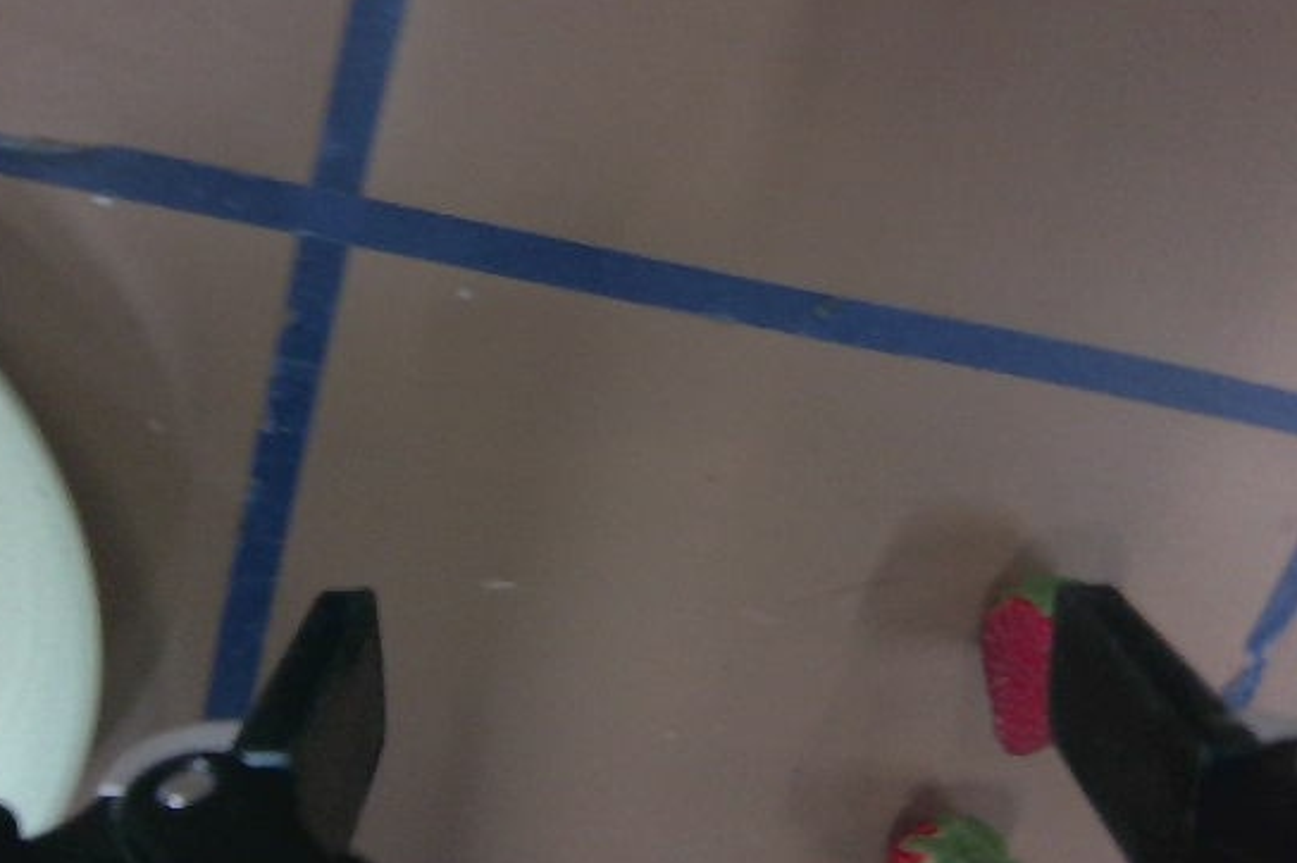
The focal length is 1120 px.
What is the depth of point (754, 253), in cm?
22.2
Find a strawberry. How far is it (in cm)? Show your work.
Location: (1019, 625)
Edge pixels: (1012, 751), (1022, 585)
Size in the image = sqrt((1022 - 1012)^2 + (751 - 585)^2) = 166 px
Actual size: about 3.6 cm
Depth = focal length * actual size / size in the image = 1120 * 3.6 / 166 = 24.3 cm
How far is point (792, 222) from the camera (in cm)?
22.1
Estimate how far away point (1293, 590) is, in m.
0.268
